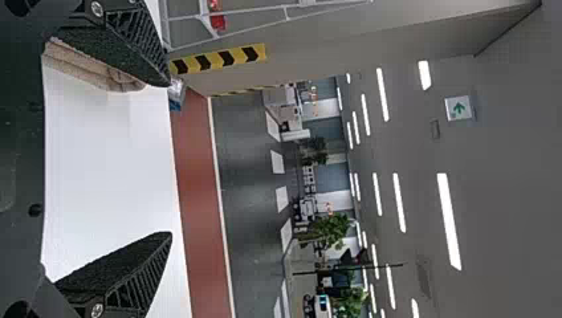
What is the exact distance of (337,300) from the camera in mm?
11006

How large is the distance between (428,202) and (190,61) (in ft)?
13.182

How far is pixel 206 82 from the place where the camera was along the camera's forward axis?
8.505 feet

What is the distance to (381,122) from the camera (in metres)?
6.938

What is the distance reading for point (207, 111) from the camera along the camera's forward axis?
3317 millimetres

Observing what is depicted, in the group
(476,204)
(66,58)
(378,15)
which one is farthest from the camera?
(476,204)

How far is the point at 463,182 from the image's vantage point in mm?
3288

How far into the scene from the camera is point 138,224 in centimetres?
44.3

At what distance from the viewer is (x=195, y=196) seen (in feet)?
8.975

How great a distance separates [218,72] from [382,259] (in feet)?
27.810

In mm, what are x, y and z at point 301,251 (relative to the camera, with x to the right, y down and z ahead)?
(484, 2786, 8585)

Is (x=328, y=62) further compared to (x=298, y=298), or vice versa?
(x=298, y=298)

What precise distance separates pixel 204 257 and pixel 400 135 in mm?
4263

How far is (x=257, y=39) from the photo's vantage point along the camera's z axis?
2162 mm

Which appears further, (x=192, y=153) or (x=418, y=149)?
(x=418, y=149)

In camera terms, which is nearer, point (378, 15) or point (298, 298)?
point (378, 15)

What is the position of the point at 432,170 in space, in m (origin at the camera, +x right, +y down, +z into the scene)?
(2.146, 0.181, 4.170)

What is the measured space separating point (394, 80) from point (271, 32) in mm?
3990

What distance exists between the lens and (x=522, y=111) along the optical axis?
221.1cm

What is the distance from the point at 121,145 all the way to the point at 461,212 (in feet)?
12.733

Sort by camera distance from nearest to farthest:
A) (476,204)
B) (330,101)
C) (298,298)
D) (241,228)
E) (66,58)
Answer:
1. (66,58)
2. (476,204)
3. (241,228)
4. (298,298)
5. (330,101)

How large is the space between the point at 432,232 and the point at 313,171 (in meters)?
6.362

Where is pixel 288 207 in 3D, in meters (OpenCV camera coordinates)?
(0.084, 1.408, 8.189)
